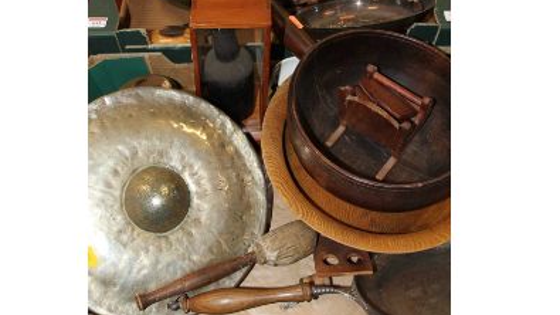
Estimate the camera's range to the wooden utensil located at column 260, row 253. Measure in millimeters. Digits only.

936

